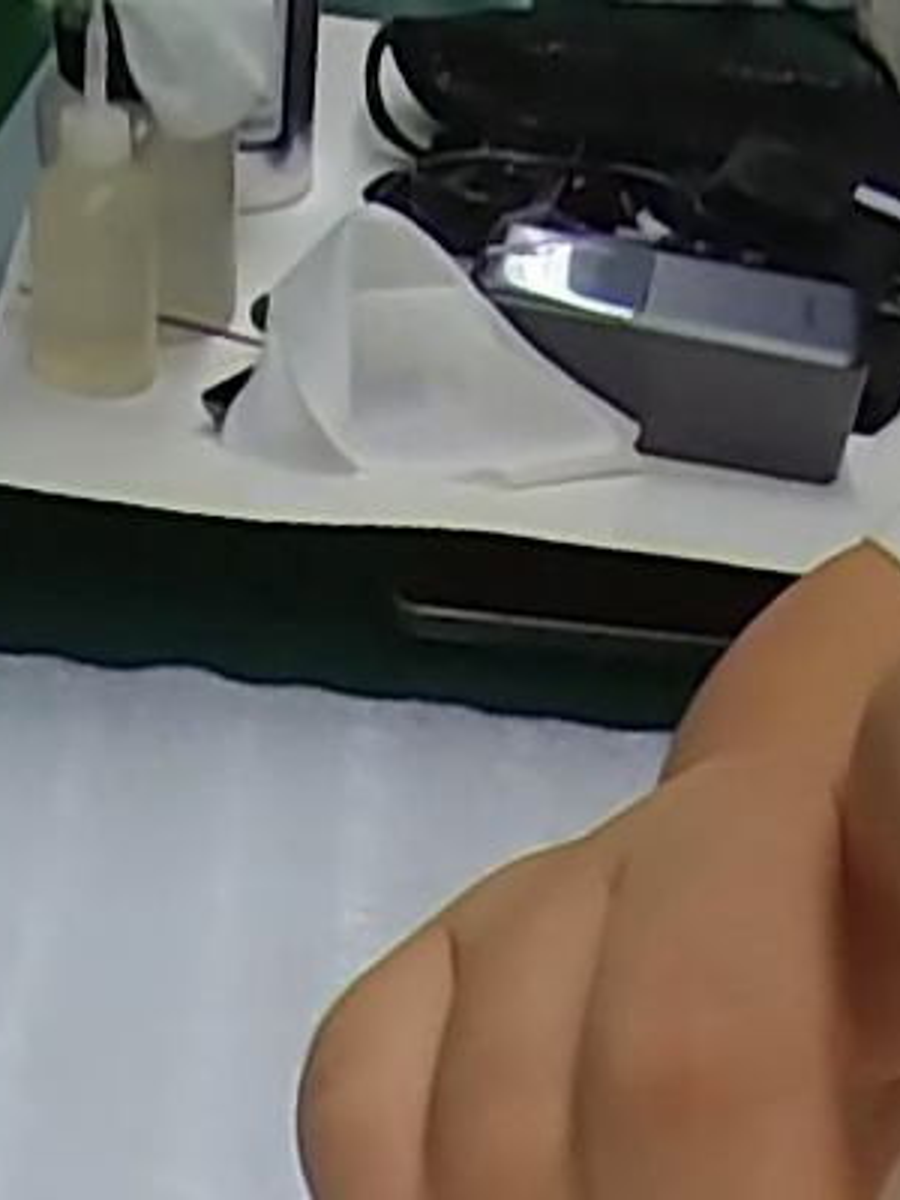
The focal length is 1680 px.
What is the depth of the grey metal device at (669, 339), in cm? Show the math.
Edge pixels: (478, 285), (865, 371)
Real size: about 13.5 cm
Size in pixels = sqrt((865 - 478)^2 + (371 - 285)^2) = 396 px
Distance from the camera = focal length * real size / size in pixels = 1680 * 13.5 / 396 = 57.3 cm
